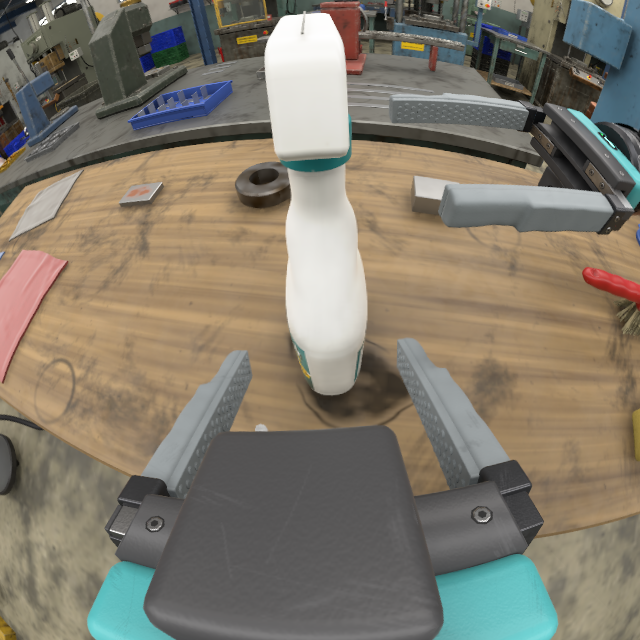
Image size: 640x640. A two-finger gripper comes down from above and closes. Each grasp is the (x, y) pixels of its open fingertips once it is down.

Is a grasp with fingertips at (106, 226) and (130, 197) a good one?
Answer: No

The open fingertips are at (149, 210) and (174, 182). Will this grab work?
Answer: No

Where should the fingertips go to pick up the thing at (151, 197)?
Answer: [[134, 212], [160, 180]]

